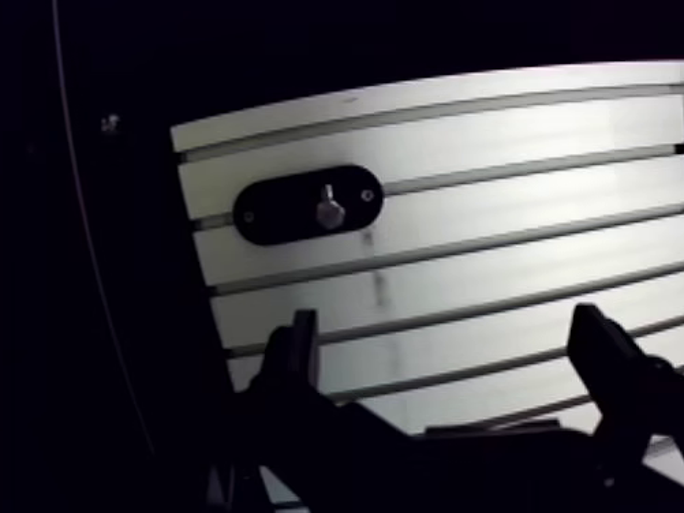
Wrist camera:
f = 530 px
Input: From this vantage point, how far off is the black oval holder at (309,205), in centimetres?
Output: Depth: 35.1 centimetres.
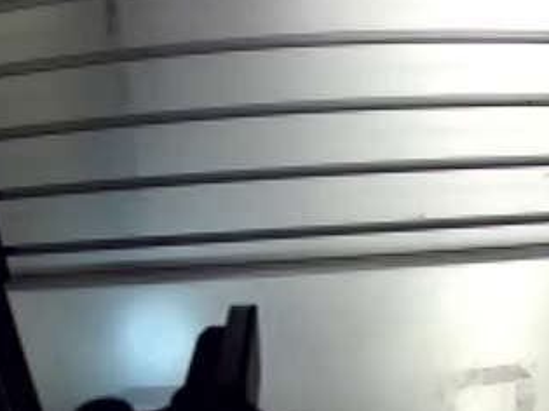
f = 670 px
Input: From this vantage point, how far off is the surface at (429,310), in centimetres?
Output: Depth: 53.8 centimetres.
